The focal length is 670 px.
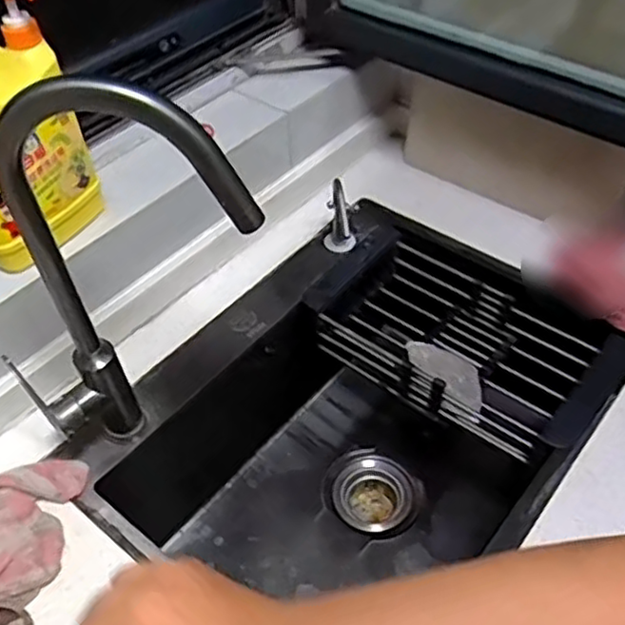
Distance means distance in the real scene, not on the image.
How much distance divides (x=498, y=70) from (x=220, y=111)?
36.8 centimetres

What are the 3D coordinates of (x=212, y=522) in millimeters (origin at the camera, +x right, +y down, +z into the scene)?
(-130, 273, 850)

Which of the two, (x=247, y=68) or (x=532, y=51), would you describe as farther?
(x=247, y=68)

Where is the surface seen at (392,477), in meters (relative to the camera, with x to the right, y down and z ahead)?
(0.108, 0.223, 0.892)

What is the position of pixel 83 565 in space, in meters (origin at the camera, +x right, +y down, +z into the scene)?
(-0.218, 0.240, 0.617)

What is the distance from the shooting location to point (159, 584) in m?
0.316

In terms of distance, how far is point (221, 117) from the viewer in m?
0.919

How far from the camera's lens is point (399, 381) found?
32.57 inches

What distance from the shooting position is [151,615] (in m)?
0.301

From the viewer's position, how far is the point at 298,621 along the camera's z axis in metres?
0.323

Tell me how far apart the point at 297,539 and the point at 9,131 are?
0.599 m

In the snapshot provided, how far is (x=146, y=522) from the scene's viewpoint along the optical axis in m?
0.814

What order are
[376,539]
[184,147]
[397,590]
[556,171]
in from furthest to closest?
[556,171], [376,539], [184,147], [397,590]

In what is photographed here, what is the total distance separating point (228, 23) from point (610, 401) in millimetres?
720

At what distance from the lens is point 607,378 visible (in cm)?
78.9

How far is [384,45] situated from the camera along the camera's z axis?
2.781 feet

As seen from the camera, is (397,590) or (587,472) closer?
(397,590)

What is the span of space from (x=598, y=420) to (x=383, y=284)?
0.360 meters

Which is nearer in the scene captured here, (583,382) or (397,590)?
(397,590)

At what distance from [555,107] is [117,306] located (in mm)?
552

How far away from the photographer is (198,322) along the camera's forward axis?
0.838 metres

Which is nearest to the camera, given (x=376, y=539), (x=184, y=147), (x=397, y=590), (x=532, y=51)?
(x=397, y=590)

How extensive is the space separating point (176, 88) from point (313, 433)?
555 mm
